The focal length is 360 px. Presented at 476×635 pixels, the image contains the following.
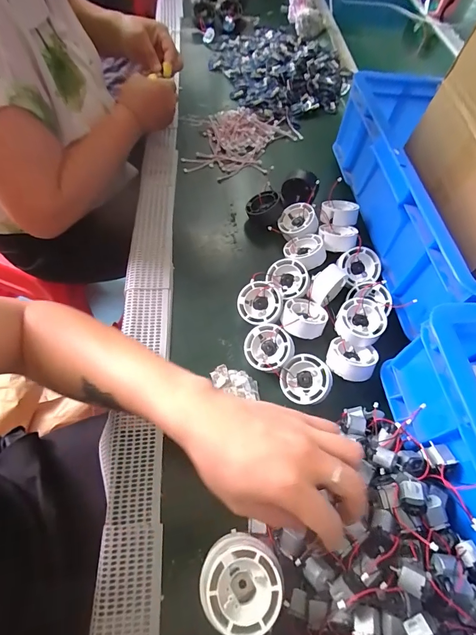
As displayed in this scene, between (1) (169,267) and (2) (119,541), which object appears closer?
(2) (119,541)

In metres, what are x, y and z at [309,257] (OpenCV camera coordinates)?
(0.095, -0.079, 0.477)

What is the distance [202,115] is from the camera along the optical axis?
0.679 metres

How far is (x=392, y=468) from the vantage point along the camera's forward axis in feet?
1.033

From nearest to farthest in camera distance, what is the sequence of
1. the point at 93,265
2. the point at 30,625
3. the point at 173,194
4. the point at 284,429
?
1. the point at 284,429
2. the point at 30,625
3. the point at 173,194
4. the point at 93,265

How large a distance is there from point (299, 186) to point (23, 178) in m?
0.379

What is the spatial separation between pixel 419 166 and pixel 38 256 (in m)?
0.649

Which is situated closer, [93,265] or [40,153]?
[40,153]

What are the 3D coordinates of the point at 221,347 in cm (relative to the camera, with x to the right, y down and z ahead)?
(-2.0, 3.7, 44.7)

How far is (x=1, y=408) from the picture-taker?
879 millimetres

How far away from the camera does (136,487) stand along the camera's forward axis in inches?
14.49

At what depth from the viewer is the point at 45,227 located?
0.509 meters

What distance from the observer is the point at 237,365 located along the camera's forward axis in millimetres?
435

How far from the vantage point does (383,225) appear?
0.510 metres

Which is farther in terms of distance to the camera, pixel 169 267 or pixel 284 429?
pixel 169 267

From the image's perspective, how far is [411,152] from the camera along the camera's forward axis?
1.858 ft

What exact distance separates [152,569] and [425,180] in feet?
1.979

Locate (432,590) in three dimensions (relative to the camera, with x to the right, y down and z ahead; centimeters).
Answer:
(13.5, 19.0, 25.0)

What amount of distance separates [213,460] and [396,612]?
0.565 ft

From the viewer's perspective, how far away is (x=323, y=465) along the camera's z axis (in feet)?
0.809

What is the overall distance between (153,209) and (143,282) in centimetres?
13.0

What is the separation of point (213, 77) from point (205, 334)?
2.062 ft

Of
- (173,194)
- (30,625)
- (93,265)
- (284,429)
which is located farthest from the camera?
(93,265)
